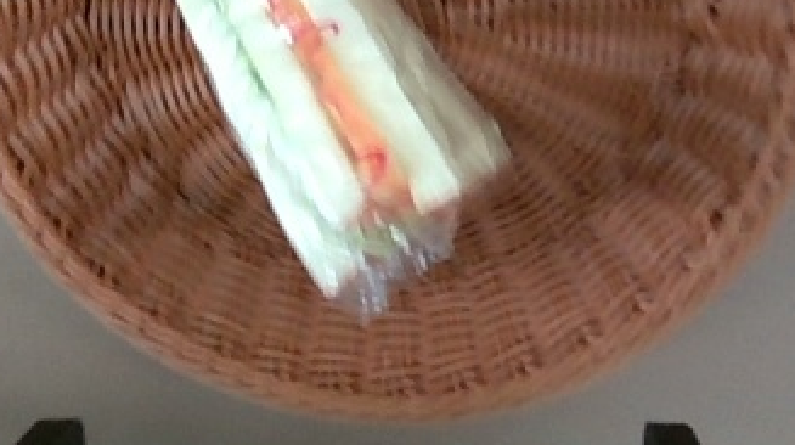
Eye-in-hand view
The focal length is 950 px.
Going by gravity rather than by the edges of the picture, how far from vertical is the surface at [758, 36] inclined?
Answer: 32 deg
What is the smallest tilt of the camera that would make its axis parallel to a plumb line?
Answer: 25 deg
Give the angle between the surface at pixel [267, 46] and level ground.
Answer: 45 deg
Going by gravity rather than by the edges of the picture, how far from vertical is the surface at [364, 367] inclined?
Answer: 35 deg
